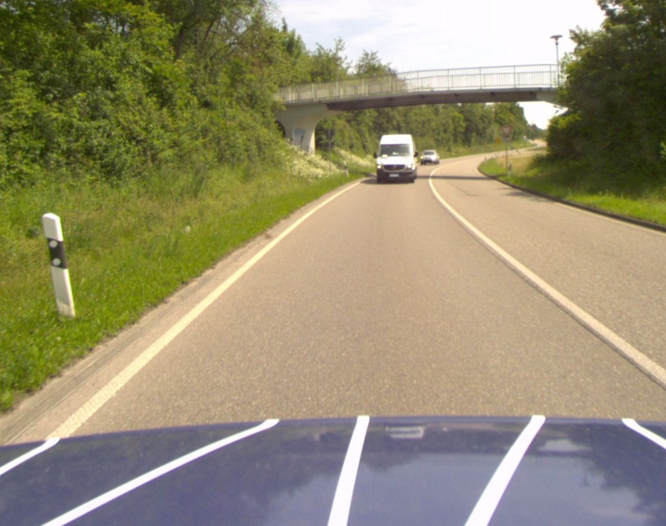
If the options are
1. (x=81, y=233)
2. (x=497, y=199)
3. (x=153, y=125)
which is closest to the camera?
(x=81, y=233)

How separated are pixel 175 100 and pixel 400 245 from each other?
10.4m

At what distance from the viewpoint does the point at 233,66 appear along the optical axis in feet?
70.3

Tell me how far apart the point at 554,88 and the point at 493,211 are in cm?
1765

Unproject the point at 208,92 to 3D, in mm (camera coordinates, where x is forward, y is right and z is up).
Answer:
(19131, -4749, 6473)

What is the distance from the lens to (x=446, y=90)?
99.3ft

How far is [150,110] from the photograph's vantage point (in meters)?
13.6

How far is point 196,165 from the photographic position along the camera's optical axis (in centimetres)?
1609

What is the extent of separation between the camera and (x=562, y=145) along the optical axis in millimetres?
32347

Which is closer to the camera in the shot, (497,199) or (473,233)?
(473,233)

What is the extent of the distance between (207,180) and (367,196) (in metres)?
6.43

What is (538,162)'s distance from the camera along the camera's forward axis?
1326 inches

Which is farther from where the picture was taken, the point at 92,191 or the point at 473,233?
the point at 92,191

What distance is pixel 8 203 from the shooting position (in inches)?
340

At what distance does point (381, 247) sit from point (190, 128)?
10133 mm

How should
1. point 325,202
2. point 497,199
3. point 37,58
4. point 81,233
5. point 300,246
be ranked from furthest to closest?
point 325,202, point 497,199, point 37,58, point 300,246, point 81,233

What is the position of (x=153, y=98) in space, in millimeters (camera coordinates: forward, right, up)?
(15976, -5648, 5178)

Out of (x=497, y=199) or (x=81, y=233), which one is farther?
(x=497, y=199)

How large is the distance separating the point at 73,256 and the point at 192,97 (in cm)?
1294

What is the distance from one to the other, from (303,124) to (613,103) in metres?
22.7

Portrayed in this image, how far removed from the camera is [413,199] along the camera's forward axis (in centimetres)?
1728

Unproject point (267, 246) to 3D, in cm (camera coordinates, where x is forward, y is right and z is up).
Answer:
(991, -121, 36)

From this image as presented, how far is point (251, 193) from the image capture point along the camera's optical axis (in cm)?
1753
